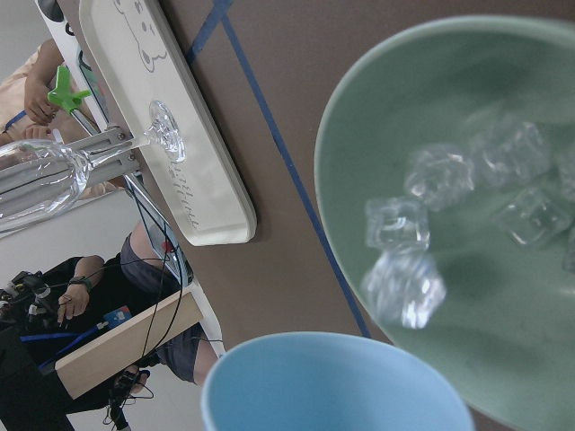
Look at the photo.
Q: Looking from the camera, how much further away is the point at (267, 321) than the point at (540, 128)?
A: It's 34.1 cm deeper.
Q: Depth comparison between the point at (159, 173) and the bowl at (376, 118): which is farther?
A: The point at (159, 173) is the farther one.
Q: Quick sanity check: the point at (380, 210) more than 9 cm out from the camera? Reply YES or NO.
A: YES.
